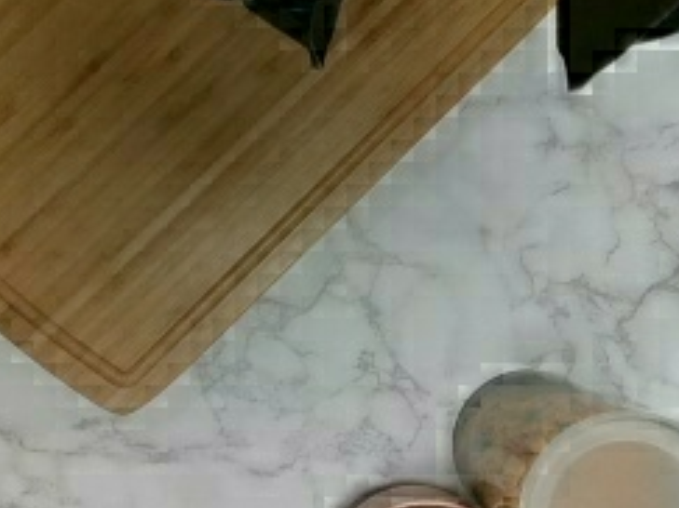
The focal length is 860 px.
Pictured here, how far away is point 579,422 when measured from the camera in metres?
0.406

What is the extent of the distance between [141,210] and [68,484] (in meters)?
0.175

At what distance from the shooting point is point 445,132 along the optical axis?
542mm

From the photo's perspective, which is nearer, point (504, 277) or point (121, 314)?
point (121, 314)

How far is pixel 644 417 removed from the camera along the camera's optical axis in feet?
1.315

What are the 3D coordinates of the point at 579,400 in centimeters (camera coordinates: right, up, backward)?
(12.0, -7.4, -44.7)

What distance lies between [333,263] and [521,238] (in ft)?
0.389

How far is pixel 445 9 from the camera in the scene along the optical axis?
1.741 ft

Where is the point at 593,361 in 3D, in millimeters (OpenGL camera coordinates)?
(158, -67, -556)

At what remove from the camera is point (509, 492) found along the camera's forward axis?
0.437 metres

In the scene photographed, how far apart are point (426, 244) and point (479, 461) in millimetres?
134

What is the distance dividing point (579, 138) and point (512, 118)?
0.044 m

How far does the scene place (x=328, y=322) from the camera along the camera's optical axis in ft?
1.765

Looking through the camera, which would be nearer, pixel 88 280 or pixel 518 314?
pixel 88 280

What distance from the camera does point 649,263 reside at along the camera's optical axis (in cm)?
55.9

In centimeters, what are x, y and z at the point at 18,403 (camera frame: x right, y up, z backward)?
(-19.7, -9.2, -52.2)

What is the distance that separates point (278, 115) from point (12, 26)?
0.168 meters

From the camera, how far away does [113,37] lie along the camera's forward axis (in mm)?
507

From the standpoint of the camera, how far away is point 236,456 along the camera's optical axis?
1.758 ft

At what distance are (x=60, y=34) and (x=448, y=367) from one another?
0.313m

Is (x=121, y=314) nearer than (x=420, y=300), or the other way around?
(x=121, y=314)
